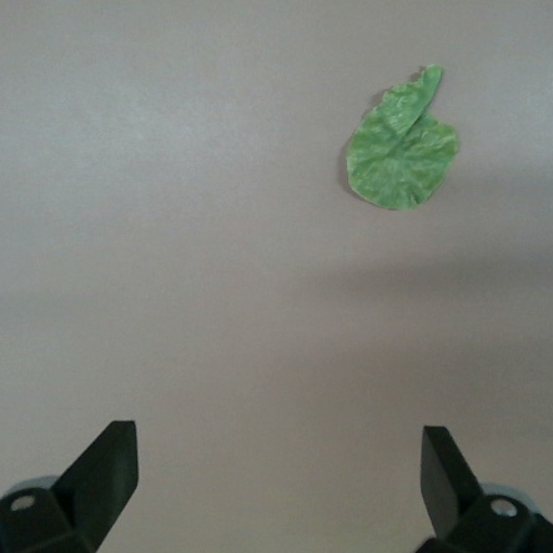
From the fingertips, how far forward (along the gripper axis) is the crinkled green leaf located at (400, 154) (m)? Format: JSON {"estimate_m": 0.356}
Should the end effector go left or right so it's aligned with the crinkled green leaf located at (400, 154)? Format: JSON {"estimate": "right"}
